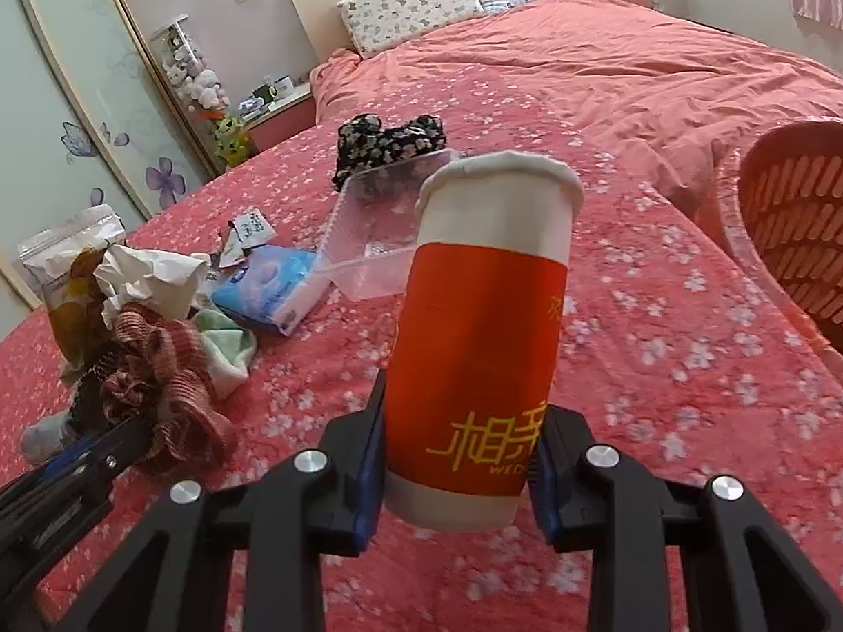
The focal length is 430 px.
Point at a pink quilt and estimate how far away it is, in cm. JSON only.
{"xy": [664, 91], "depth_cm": 80.7}
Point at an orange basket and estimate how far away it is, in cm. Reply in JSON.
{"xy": [798, 200], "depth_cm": 27.8}
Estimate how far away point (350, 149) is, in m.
0.266
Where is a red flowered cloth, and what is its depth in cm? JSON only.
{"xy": [679, 365], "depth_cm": 14.5}
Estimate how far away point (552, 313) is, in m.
0.089
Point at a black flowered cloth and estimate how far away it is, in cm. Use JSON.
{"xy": [365, 147], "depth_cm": 26.4}
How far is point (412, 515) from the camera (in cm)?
8.6
